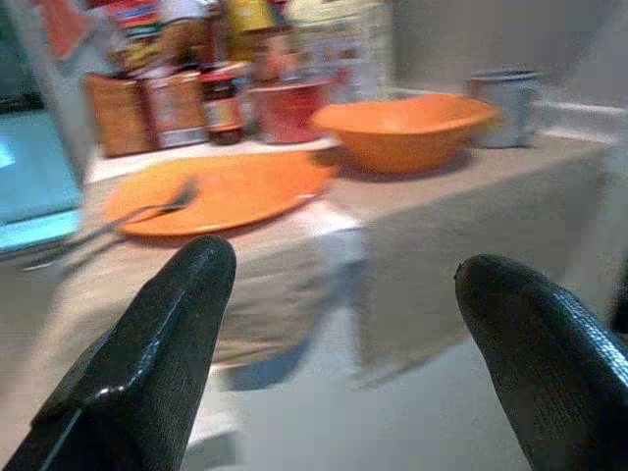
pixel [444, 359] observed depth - 18.5 in
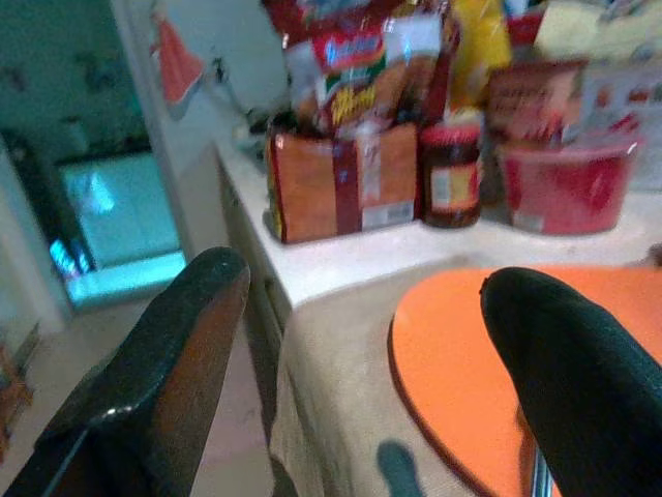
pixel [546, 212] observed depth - 16.1 in
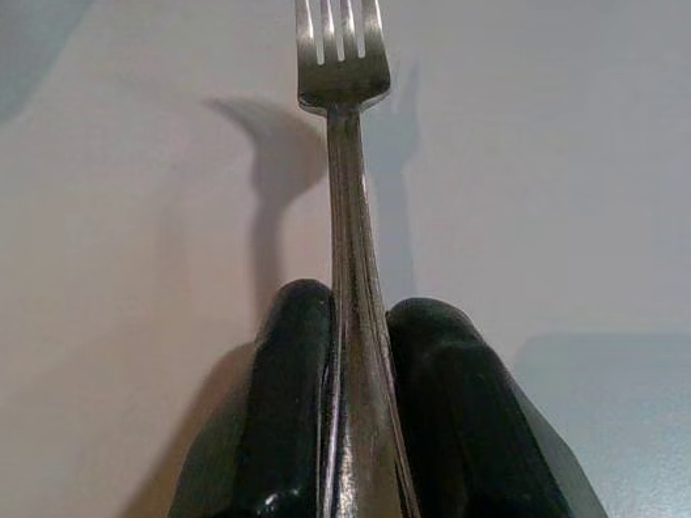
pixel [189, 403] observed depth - 4.2 in
